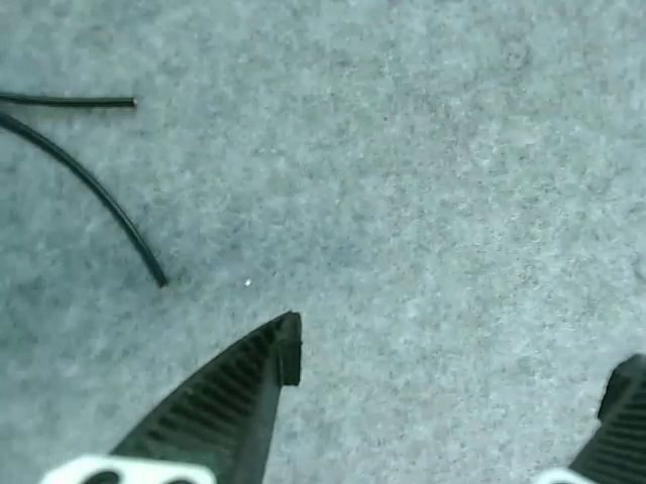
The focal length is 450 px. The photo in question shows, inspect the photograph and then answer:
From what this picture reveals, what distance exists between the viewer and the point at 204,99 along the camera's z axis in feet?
0.560

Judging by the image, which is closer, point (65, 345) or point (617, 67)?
point (65, 345)

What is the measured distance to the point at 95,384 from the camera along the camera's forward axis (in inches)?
6.76

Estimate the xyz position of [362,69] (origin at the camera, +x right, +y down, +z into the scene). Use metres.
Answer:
(0.011, -0.068, 0.178)

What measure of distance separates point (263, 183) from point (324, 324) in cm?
6.1

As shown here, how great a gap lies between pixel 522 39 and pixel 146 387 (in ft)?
0.668

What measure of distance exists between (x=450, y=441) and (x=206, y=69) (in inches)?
7.02

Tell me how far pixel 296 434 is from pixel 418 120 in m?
0.135

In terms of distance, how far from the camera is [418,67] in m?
0.182

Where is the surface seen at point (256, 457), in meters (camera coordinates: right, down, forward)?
(-0.016, 0.043, 0.092)

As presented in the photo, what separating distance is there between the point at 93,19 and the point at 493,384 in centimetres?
21.1

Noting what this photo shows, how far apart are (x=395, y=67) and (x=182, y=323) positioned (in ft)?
0.426

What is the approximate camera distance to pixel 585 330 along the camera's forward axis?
19.8 cm

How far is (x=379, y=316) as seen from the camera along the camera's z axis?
18.5 centimetres

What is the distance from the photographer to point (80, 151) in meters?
0.166

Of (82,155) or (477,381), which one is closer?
(82,155)

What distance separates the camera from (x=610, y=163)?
196 mm

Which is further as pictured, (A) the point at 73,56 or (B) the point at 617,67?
(B) the point at 617,67

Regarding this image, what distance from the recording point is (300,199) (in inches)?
6.98

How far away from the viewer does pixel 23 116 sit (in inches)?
6.42

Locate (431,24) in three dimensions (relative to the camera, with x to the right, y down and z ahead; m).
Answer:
(0.039, -0.087, 0.182)
